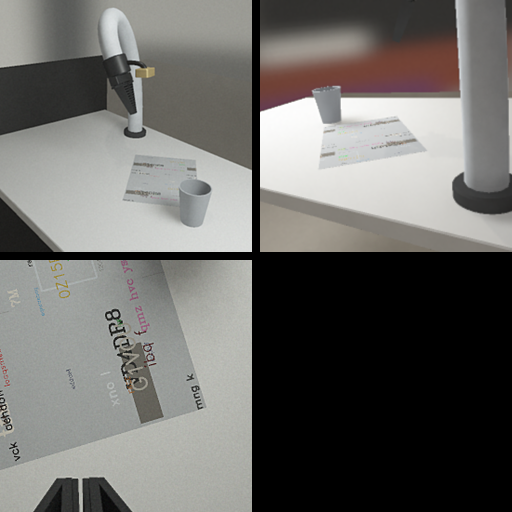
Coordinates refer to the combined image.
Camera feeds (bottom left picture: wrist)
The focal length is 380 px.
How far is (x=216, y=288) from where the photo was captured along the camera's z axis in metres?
0.35

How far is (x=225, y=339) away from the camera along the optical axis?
348mm

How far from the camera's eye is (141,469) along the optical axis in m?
0.32

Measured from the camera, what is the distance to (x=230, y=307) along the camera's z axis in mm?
351
